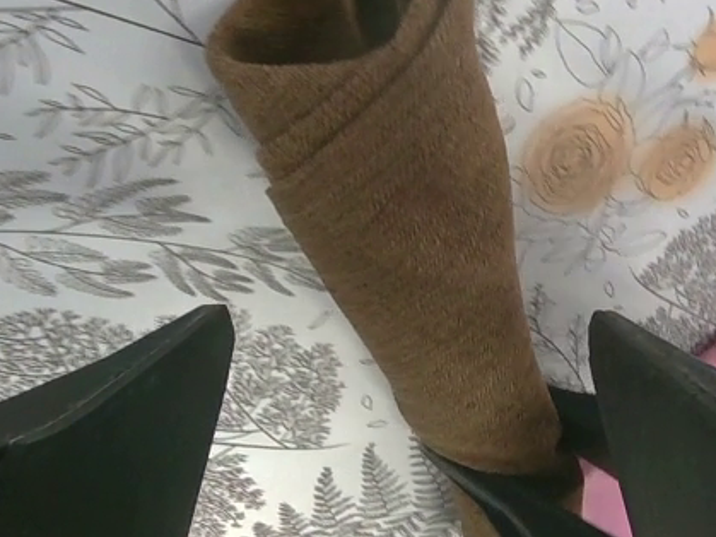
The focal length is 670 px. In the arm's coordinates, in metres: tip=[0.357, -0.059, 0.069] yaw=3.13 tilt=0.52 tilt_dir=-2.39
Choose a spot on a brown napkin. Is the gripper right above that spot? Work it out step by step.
Brown napkin: at (303, 43)
Spot straight below the gripper: (388, 294)
Gap right in the image ≈ -0.008 m
Gap up in the image ≈ 0.052 m
Image right, in the arm's axes = (cos(yaw), sin(yaw)) = (cos(3.13), sin(3.13)) = (-1.000, 0.012)
Image up, in the arm's axes = (-sin(yaw), cos(yaw)) = (-0.012, -1.000)
Move = gap right × image right + gap up × image up = -0.008 × (-1.000, 0.012) + 0.052 × (-0.012, -1.000) = (0.007, -0.052) m
New position = tip + move = (0.357, -0.059) + (0.007, -0.052) = (0.364, -0.111) m
Distance to move = √(0.007² + (-0.052)²) = 0.052 m
Lined up (within 0.02 m)? 0.052 ≥ 0.02, so no
